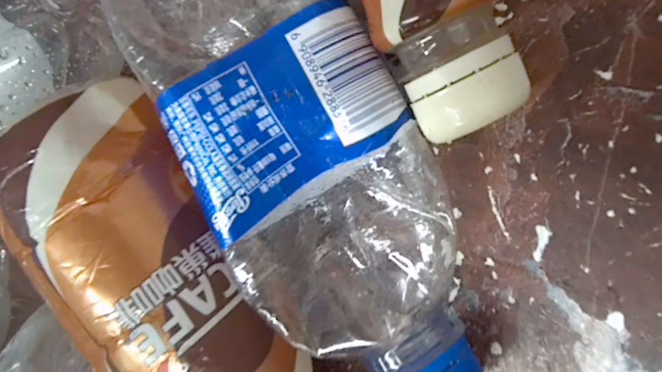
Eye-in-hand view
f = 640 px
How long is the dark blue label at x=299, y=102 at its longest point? 59 mm
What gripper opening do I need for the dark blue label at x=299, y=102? 39 mm
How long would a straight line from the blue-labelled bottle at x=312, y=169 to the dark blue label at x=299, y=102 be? 19 mm
